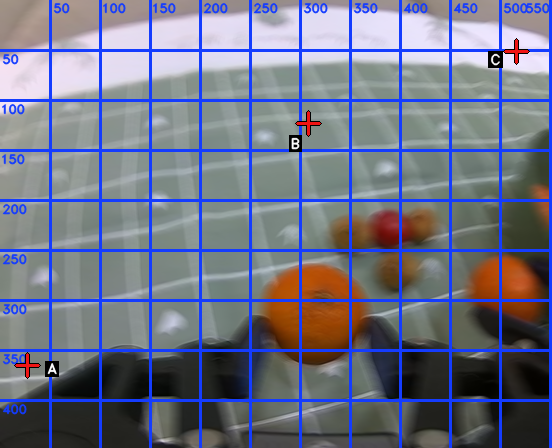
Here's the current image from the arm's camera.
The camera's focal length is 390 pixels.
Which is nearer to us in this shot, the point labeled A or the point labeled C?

The point labeled A

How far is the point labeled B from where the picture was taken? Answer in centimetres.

About 35.3cm

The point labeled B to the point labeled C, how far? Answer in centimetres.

About 44.5cm

